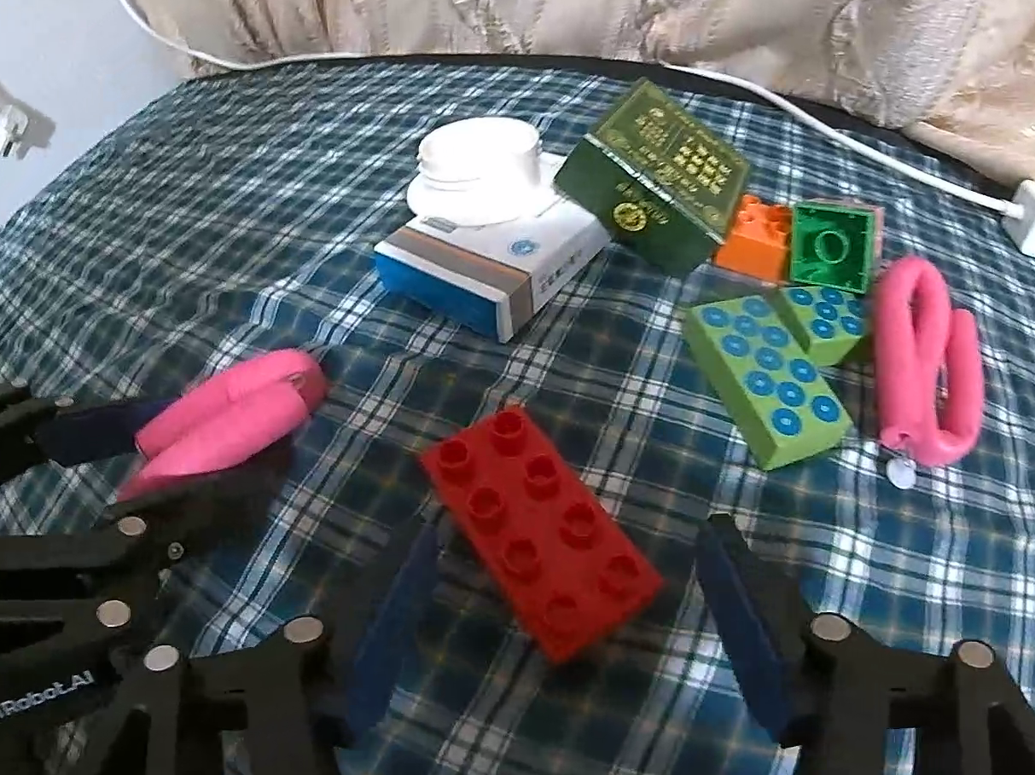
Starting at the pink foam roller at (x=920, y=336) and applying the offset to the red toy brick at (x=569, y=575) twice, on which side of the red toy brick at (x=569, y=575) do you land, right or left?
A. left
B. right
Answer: A. left
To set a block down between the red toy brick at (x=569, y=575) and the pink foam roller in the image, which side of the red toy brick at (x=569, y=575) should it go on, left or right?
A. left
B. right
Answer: B. right
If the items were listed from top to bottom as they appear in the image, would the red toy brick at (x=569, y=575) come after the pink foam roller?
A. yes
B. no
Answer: A. yes
